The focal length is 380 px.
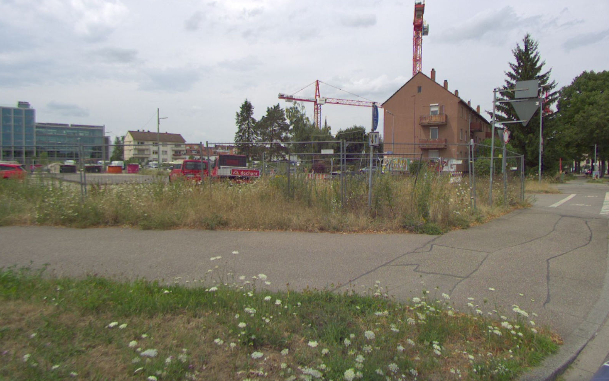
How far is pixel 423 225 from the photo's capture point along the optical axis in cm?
836

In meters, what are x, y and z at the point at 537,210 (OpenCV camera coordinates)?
(7.29, 0.59, 11.94)

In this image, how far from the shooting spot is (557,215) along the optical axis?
1103cm

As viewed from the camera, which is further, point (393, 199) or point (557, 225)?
point (557, 225)

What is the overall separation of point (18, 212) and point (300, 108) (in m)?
63.0

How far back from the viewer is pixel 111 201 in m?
9.12

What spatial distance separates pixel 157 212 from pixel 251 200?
2.23m

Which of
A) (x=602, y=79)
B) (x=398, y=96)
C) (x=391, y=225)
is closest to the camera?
(x=391, y=225)

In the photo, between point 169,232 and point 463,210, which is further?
point 463,210

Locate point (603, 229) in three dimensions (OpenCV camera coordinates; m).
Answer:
(6.90, 0.86, 8.80)

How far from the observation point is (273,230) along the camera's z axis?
825 cm

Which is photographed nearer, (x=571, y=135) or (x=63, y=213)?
(x=63, y=213)

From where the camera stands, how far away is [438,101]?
152ft

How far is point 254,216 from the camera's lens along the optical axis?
8.74m

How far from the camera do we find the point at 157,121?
2114 inches

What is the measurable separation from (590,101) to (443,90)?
33346 mm

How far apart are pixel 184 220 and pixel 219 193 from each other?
5.58ft

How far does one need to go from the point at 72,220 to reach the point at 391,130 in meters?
44.7

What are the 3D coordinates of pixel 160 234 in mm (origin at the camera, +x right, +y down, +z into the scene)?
(-2904, 857, 7821)

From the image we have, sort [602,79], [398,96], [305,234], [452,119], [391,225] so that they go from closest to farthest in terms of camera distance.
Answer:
[305,234], [391,225], [452,119], [398,96], [602,79]

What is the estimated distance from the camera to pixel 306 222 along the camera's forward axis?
8421 mm

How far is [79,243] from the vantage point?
7.10 meters

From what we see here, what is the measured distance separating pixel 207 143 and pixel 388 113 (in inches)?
1699
